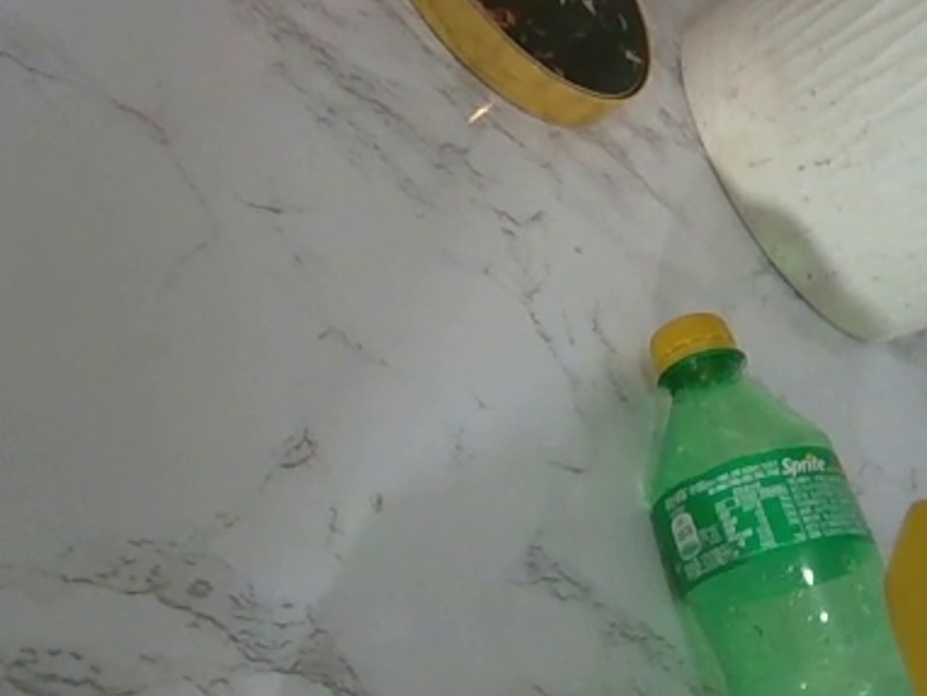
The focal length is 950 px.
Measured only along the gripper's pointing direction, how far away from the fingertips is the green bottle at column 770, row 554?
Approximately 5.2 inches
Which direction, up or down in its own view, must the hand go to point right at the green bottle at column 770, row 554?
Down
Left or right of the gripper: the green bottle at column 770, row 554?
Right
